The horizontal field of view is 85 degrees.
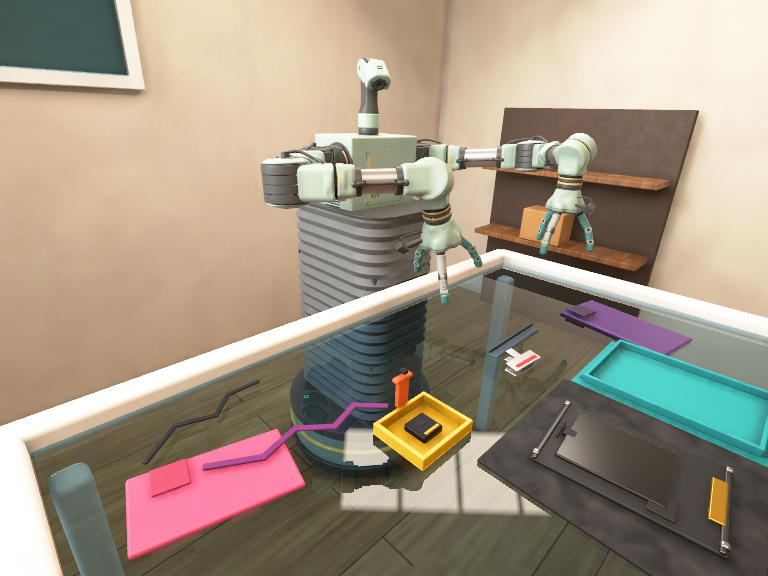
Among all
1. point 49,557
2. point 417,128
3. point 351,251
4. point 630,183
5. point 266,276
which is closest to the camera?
point 49,557

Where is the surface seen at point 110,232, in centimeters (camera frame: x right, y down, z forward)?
(-116.5, -23.6, 177.8)

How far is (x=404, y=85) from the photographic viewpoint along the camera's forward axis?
2700mm

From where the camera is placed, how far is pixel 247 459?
0.621 m

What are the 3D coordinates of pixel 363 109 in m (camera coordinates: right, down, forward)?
(-0.060, -0.523, 1.222)

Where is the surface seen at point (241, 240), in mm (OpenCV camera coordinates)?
(-756, -252, 2214)

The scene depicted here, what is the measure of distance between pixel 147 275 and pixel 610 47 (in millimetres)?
2588

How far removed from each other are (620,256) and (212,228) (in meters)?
2.120

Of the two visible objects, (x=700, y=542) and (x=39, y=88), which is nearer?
(x=700, y=542)

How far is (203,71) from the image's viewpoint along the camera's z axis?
1.848 m

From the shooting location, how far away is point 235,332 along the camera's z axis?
7.720 feet

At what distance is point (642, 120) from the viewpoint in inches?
81.99

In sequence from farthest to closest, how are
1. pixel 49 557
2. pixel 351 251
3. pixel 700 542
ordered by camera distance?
pixel 351 251 > pixel 700 542 > pixel 49 557

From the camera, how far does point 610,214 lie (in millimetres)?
2295

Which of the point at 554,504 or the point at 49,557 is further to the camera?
the point at 554,504

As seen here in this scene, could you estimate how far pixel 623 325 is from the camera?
108.4cm

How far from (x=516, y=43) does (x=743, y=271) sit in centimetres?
175.4

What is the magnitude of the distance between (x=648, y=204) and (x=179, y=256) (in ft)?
7.784

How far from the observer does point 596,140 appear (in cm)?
225.2

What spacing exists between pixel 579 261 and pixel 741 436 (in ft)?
6.204

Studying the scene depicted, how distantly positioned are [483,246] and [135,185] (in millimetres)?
2189

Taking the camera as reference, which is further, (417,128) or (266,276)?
(417,128)

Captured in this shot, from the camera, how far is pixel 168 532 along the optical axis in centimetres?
51.7
